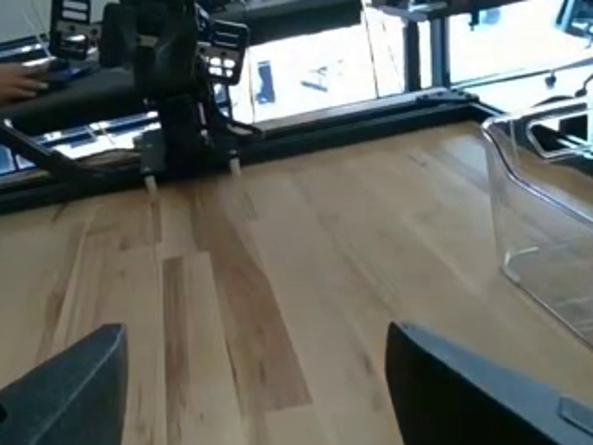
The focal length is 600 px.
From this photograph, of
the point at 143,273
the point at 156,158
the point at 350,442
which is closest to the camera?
the point at 350,442

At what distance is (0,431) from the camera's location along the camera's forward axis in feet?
0.197

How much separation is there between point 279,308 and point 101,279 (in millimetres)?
180

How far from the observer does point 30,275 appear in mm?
546

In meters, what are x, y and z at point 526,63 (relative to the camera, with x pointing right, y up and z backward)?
(1.255, 0.881, -3.554)

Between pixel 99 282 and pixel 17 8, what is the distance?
111.43 inches

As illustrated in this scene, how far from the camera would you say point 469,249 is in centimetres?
50.0

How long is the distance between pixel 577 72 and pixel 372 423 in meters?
3.664

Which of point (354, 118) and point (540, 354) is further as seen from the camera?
point (354, 118)

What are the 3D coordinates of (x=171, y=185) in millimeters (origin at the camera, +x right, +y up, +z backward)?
(-157, 45, -725)

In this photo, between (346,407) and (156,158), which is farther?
(156,158)

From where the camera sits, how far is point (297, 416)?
0.344m

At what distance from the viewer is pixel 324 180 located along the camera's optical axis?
681 mm

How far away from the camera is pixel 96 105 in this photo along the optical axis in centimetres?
99.9

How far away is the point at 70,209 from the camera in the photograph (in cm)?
69.7

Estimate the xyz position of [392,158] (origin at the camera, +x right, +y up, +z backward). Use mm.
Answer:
(108, 73, -715)

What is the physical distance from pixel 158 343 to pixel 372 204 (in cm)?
27.1

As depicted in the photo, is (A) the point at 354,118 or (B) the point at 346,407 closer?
(B) the point at 346,407

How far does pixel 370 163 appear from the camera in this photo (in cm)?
71.1

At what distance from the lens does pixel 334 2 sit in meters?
1.163

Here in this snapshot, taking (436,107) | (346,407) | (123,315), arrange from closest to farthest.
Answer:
(346,407), (123,315), (436,107)

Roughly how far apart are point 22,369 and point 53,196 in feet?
1.188

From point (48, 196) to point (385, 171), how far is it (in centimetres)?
41.3
